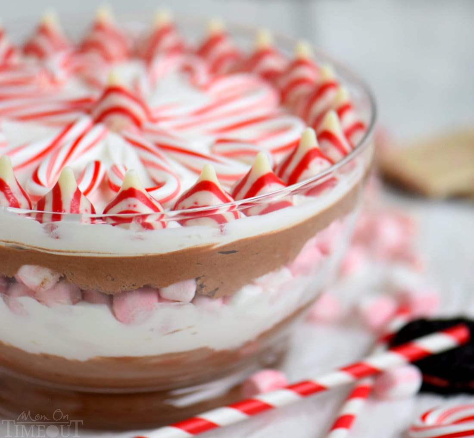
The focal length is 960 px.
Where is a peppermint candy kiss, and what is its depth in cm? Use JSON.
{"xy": [298, 75], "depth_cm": 34.2}
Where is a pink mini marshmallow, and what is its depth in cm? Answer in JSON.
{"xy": [398, 383], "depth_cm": 30.2}
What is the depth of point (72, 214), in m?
0.25
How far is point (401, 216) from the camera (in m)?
0.40
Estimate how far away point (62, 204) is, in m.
0.25
